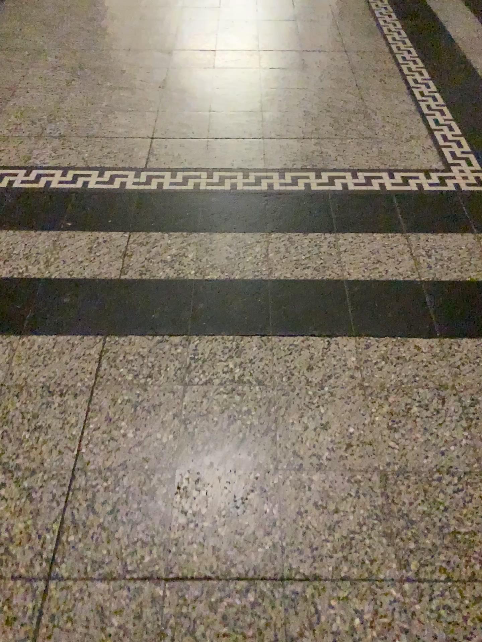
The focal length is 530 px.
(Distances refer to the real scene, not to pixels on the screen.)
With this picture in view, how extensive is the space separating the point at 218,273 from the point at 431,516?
2.58 feet

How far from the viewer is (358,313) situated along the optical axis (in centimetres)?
134

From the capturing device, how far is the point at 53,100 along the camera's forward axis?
7.07 feet

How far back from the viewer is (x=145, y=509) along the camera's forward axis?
3.27 feet

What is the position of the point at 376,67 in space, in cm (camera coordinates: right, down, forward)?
(61, -111, 239)

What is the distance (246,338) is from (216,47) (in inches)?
72.8

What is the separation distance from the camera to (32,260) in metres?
1.48

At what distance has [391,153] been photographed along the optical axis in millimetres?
1882

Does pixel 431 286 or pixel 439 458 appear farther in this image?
pixel 431 286

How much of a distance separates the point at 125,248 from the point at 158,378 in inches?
18.9

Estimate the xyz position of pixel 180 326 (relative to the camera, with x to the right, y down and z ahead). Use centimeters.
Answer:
(-15, 3, 130)

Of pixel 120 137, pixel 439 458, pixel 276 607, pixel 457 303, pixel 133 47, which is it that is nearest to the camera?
pixel 276 607

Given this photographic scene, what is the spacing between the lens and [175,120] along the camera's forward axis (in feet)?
6.70

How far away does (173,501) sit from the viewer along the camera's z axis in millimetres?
1007

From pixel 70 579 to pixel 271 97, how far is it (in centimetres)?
189

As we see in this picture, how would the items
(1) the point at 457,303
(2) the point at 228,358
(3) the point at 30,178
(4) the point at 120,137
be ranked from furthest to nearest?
1. (4) the point at 120,137
2. (3) the point at 30,178
3. (1) the point at 457,303
4. (2) the point at 228,358

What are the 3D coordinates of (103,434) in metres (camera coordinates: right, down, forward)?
(-0.28, 0.25, 1.11)

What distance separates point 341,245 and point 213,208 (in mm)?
414

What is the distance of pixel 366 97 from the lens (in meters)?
2.18

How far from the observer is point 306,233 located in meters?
1.57

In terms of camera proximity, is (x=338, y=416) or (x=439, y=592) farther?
(x=338, y=416)

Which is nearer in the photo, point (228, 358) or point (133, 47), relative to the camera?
point (228, 358)

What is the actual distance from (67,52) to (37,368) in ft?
6.16
